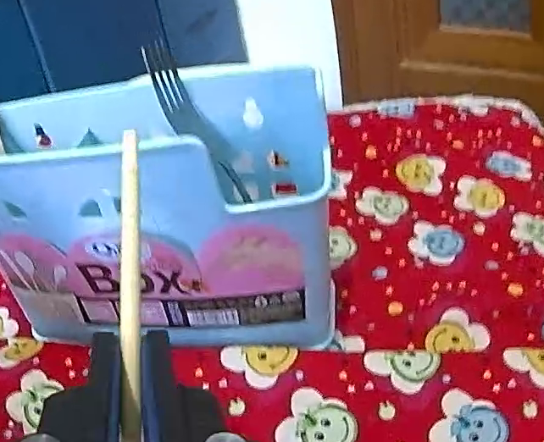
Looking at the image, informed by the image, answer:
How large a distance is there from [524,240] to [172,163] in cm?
24.3

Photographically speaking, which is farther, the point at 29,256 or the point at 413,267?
the point at 413,267

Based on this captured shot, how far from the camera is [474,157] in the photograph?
0.390m

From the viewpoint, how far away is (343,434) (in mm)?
228

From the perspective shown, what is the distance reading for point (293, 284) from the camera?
252 millimetres

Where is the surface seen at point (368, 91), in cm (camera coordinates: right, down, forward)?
(29.1, -36.6, 146.1)

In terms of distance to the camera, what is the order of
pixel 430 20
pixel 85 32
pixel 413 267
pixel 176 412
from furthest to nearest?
pixel 430 20
pixel 85 32
pixel 413 267
pixel 176 412

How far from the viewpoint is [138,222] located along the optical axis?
0.419ft

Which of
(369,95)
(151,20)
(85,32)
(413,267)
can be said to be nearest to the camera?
(413,267)

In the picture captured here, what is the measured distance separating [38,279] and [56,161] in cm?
8.6

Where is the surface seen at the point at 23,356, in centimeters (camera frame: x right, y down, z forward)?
(-14.2, 8.2, 27.2)

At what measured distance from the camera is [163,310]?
26.4 centimetres

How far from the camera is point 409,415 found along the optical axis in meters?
0.230

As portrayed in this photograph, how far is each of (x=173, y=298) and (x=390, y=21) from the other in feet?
4.104

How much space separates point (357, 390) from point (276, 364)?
0.044m

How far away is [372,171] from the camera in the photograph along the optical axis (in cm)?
40.2

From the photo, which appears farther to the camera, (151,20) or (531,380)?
(151,20)

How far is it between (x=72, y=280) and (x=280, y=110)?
13.8 centimetres

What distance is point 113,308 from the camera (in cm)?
26.6

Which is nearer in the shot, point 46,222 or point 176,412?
point 176,412

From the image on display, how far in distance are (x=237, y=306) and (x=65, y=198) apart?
0.100 meters

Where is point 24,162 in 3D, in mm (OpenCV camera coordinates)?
(-107, -26, 209)

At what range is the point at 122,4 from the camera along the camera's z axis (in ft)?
3.211
